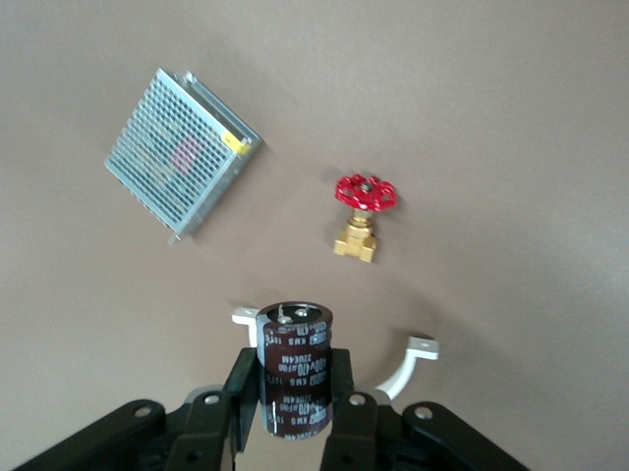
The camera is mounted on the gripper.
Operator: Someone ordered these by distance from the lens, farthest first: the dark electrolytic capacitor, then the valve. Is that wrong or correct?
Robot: Wrong
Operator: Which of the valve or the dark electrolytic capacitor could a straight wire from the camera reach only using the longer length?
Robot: The valve
